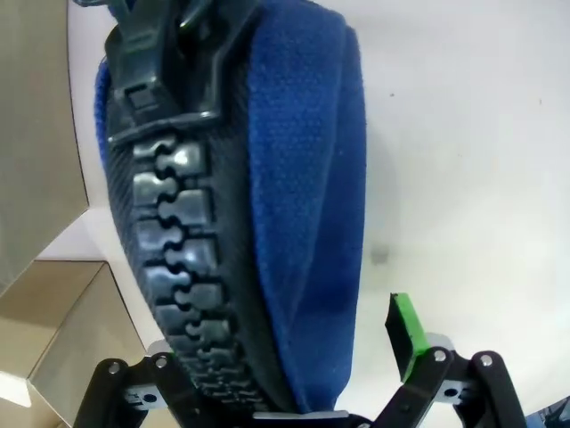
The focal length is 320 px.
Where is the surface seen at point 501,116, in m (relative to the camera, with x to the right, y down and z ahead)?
(0.105, -0.050, 0.124)

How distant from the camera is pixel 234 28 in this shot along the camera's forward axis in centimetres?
4.7

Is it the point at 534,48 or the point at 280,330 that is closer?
the point at 280,330

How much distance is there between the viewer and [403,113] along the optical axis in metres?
0.13

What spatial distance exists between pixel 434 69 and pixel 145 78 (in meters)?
0.12

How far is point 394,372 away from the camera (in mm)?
204

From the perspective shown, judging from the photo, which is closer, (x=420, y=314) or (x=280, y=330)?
(x=280, y=330)

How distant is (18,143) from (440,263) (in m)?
0.20

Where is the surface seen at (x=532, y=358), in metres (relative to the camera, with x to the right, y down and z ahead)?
(0.233, 0.130, 0.217)

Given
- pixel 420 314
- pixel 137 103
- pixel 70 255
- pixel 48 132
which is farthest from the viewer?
pixel 420 314

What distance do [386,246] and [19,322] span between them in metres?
0.19

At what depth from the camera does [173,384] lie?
86 millimetres

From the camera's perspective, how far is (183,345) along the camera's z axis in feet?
0.20

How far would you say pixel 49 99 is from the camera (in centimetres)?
10.0

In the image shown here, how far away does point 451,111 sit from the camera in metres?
0.12

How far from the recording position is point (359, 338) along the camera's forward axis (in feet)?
0.60

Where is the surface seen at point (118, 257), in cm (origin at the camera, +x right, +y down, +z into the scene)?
(-8.9, 2.0, 15.5)

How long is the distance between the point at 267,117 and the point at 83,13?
0.398 feet

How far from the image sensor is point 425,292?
0.557 feet

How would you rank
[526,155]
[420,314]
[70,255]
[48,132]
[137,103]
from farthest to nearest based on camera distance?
[420,314] → [70,255] → [526,155] → [48,132] → [137,103]

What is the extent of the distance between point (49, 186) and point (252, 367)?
0.11 meters

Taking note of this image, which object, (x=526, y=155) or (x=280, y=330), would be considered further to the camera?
(x=526, y=155)
